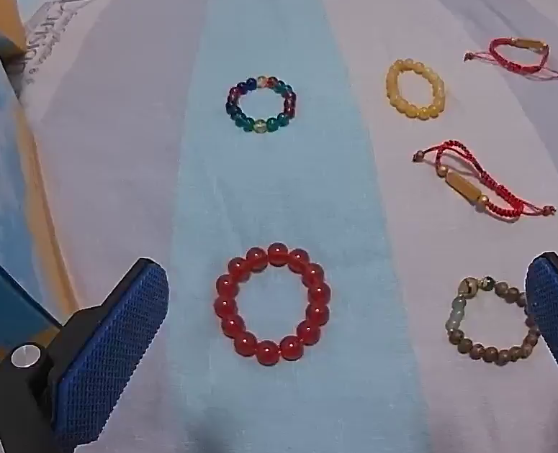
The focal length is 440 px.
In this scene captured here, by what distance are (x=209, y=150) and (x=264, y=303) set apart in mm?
133

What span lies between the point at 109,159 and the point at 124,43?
184 millimetres

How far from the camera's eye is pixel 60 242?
0.295 m

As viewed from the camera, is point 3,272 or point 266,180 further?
point 266,180

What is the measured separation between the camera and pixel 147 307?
0.349ft

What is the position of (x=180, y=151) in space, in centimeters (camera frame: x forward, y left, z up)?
(33.9, 7.8, 5.7)

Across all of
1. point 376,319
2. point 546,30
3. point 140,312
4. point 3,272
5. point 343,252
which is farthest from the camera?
point 546,30

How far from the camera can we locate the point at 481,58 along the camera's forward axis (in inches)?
15.02

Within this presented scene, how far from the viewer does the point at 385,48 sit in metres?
0.402

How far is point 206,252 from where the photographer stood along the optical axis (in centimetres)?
28.7

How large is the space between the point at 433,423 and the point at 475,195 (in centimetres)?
15.8

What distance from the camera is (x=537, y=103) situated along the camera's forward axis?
0.339m

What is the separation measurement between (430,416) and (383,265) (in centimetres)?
9.9

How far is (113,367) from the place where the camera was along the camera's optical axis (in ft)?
0.290

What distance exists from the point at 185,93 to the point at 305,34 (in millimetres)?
146

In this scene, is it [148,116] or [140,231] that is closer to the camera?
[140,231]

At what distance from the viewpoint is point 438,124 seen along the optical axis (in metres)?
0.334

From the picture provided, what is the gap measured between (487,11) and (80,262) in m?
0.508

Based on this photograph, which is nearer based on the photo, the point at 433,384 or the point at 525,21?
the point at 433,384

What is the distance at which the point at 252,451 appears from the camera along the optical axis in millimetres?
217

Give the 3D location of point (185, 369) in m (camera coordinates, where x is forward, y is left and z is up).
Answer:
(0.245, 0.055, -0.084)

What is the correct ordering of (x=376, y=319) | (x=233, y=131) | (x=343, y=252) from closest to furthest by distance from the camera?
(x=376, y=319), (x=343, y=252), (x=233, y=131)

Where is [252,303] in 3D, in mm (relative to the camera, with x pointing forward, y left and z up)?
(267, 17, -47)
